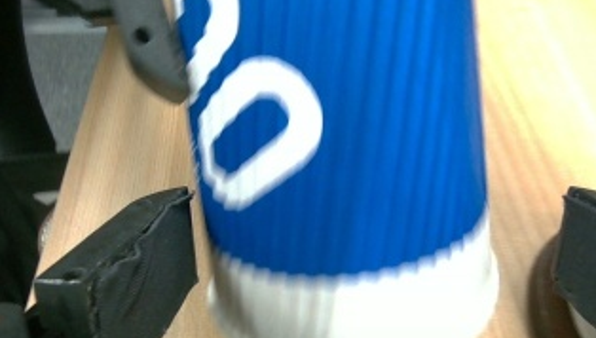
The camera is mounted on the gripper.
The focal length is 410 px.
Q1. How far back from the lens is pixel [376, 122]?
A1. about 7.1 cm

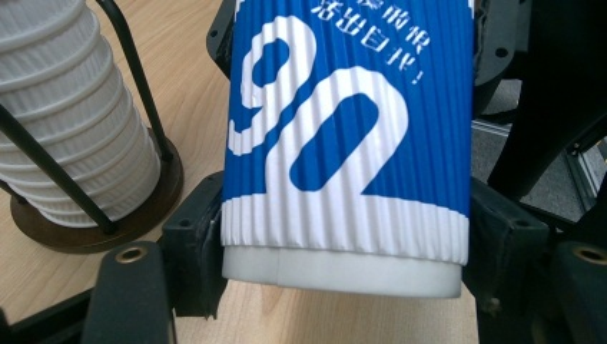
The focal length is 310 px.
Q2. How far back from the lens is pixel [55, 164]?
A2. about 14.3 cm

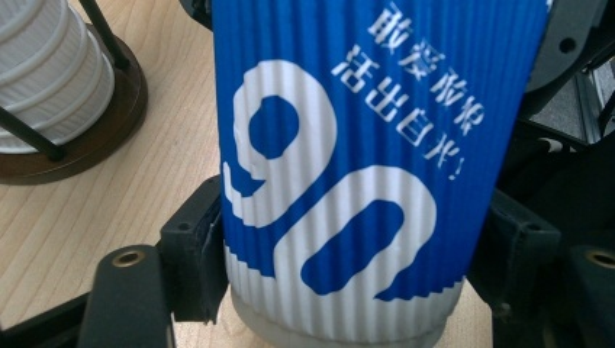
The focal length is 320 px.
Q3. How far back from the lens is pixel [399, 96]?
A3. about 4.7 cm

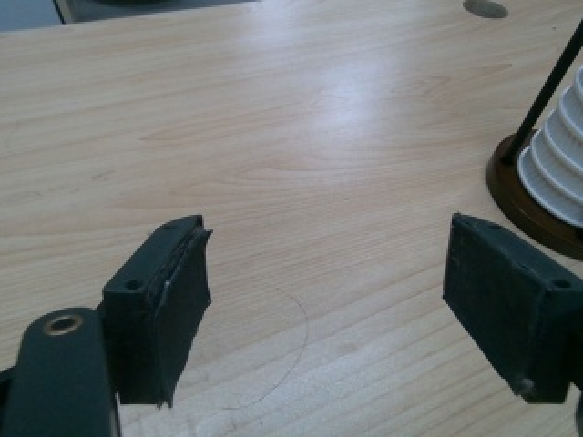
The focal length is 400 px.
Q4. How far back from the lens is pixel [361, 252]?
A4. about 21.7 cm

